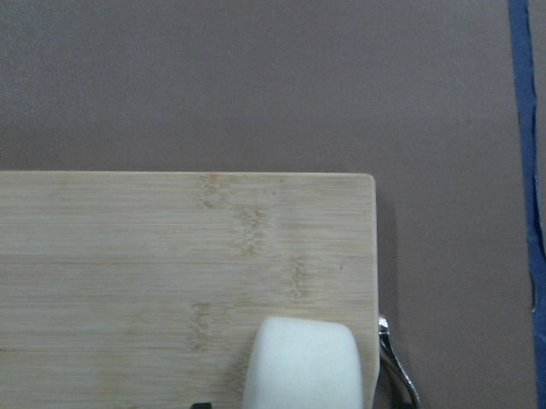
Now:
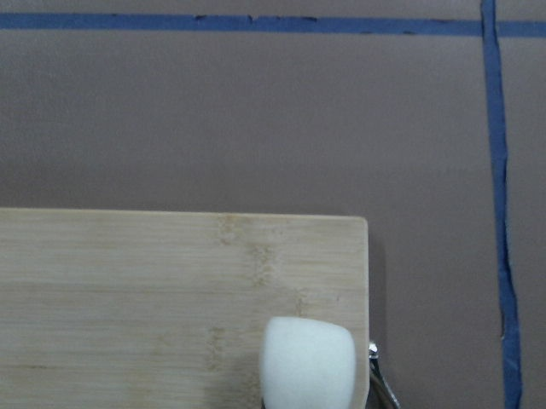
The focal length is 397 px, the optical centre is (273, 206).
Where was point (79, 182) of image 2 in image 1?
[44, 142]
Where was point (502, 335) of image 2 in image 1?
[533, 307]
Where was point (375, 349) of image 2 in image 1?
[386, 325]
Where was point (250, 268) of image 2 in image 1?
[238, 234]
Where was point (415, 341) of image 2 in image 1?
[432, 316]
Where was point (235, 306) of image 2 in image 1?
[222, 277]
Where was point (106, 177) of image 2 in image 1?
[74, 136]
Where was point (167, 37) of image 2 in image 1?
out of view
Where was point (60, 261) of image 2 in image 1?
[21, 229]
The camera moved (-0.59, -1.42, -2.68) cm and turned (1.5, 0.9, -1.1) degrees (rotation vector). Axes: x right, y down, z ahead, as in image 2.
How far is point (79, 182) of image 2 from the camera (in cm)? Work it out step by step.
In image 1: (44, 142)
Lens distortion: small
With the camera's turn undone = (44, 142) rotated by (-1.5, -0.9, 1.1) degrees = (38, 148)
Parallax in x = 38 − 79 = -41 px
Pixels from centre = 38 − 273 = -235 px
Depth = (focal length × move right − pixels from centre × move ahead) ÷ parallax = (397 × (-0.59) − (-235) × (-2.68)) ÷ (-41) = (-234.23 − 629.8) ÷ (-41) = -864.03 ÷ (-41) = 21.1 cm
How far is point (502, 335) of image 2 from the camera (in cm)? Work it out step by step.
In image 1: (533, 307)
Lens distortion: small
With the camera's turn undone = (533, 307) rotated by (-1.5, -0.9, 1.1) degrees = (524, 322)
Parallax in x = 524 − 502 = 22 px
Pixels from centre = 524 − 273 = 251 px
Depth = (focal length × move right − pixels from centre × move ahead) ÷ parallax = (397 × (-0.59) − 251 × (-2.68)) ÷ 22 = (-234.23 − (-672.68)) ÷ 22 = 438.45 ÷ 22 = 19.9 cm
